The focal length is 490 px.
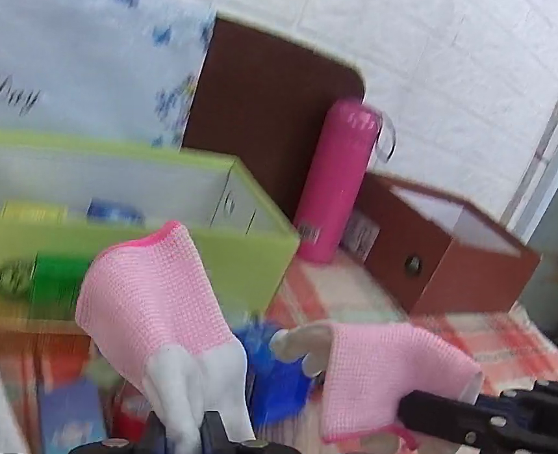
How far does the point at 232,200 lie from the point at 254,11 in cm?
20.9

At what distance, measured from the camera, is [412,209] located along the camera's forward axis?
574 mm

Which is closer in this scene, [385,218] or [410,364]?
[410,364]

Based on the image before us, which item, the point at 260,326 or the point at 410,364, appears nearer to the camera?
the point at 410,364

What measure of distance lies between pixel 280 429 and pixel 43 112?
0.351m

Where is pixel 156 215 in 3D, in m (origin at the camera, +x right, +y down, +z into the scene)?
(-0.133, -0.014, 0.515)

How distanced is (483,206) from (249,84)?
1.831ft

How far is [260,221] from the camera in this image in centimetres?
46.9

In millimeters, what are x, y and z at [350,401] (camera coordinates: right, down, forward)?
(32, 72, 195)

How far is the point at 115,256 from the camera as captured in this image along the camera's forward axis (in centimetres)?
16.2

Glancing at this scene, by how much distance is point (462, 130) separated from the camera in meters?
0.729

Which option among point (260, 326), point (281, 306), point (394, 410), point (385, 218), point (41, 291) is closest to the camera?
point (394, 410)

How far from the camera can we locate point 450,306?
23.84 inches

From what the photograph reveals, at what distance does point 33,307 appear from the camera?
30.5 cm

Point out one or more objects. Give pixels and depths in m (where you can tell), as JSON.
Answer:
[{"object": "green box", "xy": [69, 279]}, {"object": "dark blue box", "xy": [71, 418], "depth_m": 0.242}]

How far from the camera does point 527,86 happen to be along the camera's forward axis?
749 mm

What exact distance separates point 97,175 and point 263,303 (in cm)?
20.9

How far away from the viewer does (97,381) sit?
0.285 meters
